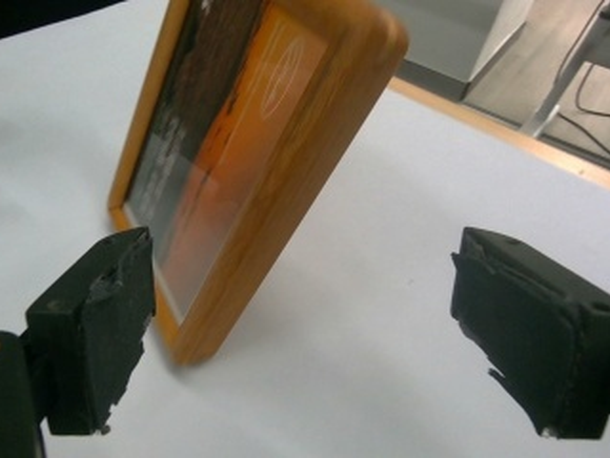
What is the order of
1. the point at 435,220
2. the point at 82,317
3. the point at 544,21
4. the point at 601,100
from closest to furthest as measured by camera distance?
1. the point at 82,317
2. the point at 435,220
3. the point at 601,100
4. the point at 544,21

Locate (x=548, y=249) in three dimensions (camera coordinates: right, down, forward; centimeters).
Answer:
(16.2, 1.3, 29.2)

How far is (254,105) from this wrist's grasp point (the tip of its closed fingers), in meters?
0.077

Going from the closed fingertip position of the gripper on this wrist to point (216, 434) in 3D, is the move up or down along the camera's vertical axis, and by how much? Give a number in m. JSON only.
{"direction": "down", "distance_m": 0.088}

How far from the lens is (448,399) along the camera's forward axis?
0.698 ft

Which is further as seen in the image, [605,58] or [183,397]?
[605,58]

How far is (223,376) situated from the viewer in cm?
20.4

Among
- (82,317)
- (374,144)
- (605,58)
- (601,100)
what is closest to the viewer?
(82,317)

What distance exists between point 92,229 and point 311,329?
150 millimetres

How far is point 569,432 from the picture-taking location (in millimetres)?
73

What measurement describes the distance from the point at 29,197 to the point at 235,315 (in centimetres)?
18.0

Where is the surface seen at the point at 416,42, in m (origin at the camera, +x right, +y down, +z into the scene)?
(0.429, -0.722, 1.646)

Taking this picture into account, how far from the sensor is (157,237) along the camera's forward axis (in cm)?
21.2

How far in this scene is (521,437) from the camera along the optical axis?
0.674 feet

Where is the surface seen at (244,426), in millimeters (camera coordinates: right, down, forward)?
(-28, 92, 191)

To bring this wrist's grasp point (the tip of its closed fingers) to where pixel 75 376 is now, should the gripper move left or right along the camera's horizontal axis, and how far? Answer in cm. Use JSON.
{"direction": "left", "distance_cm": 3.6}

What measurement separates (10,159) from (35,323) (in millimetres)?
286

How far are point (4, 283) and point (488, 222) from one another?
311mm

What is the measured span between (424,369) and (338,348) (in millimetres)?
45

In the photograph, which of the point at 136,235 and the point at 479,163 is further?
the point at 479,163

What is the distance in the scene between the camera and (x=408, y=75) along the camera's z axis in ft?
5.643

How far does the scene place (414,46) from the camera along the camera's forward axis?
5.443 ft

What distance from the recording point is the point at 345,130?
14.1cm

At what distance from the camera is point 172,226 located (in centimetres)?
20.1

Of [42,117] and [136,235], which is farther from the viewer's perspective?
[42,117]

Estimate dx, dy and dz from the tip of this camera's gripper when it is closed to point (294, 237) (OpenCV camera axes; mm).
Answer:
(-6, -1, 157)

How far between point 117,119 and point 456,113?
1.046 ft
